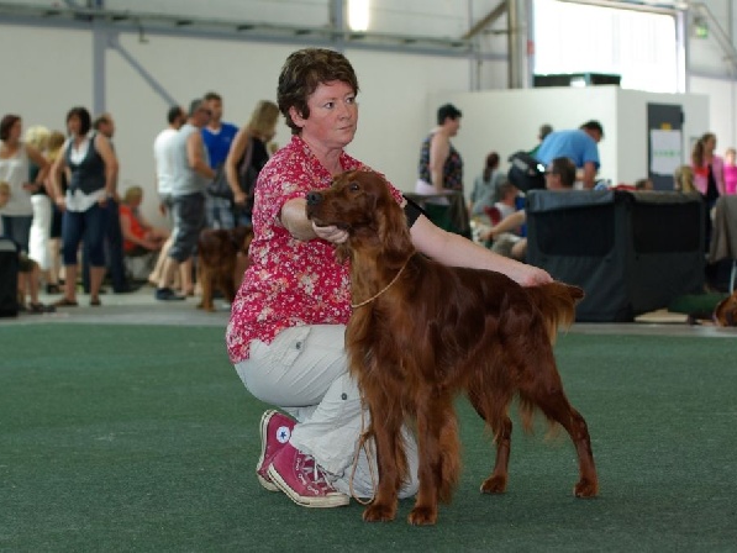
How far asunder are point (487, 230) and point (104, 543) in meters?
8.37

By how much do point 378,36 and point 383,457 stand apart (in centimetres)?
1540

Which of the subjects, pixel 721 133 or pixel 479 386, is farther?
pixel 721 133

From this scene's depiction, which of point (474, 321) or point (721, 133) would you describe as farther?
point (721, 133)

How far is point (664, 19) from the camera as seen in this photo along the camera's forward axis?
22102mm

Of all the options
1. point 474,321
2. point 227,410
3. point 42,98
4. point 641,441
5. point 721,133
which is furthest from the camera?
point 721,133

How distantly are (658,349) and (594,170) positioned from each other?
4.11m

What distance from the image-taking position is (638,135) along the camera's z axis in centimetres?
1765

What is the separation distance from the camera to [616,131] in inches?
681

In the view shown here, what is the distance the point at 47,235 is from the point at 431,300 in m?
11.0

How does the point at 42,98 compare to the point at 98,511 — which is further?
the point at 42,98

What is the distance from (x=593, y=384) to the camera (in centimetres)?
566

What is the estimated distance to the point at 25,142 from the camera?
1190 centimetres

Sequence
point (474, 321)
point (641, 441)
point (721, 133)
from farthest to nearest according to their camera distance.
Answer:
point (721, 133), point (641, 441), point (474, 321)

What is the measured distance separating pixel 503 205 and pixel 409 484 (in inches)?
426

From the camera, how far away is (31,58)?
14.5m

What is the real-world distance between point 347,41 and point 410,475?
1487 cm

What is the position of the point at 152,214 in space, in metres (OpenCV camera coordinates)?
(-2.41, -0.69, 15.66)

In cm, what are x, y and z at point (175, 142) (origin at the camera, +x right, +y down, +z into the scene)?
(-160, -111, 1164)

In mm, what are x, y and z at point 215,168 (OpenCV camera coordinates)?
(-1275, -900, 11703)

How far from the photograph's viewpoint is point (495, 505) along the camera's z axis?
3331 millimetres

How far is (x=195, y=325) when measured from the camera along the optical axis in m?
9.16

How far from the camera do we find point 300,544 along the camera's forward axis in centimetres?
294
